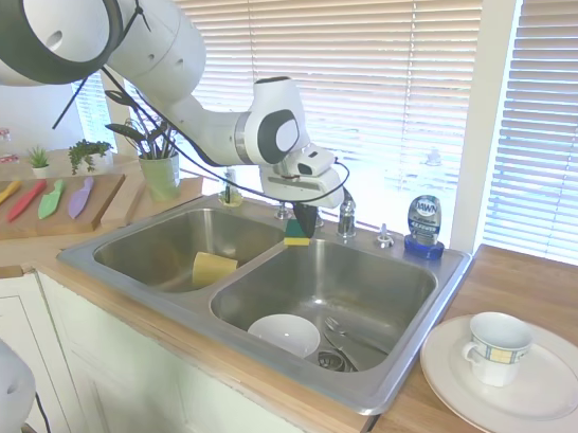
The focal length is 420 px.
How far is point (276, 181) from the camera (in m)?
0.87
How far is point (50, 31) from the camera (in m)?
0.32
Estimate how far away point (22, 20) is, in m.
0.31
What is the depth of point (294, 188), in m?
0.84
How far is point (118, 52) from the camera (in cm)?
45.1
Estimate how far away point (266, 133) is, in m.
0.67
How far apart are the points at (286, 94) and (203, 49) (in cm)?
22.5
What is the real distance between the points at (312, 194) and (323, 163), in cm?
7.2
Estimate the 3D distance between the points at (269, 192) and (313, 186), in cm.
13.6
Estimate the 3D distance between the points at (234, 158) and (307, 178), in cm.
14.8
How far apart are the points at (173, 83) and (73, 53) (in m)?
0.17
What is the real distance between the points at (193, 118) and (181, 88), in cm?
16.2
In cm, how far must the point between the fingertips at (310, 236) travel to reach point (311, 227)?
3.4
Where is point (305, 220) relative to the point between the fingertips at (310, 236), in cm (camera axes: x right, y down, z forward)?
-1.2, -3.4, -3.7
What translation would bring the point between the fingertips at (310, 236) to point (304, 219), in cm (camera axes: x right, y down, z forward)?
-1.5, -3.7, -3.7
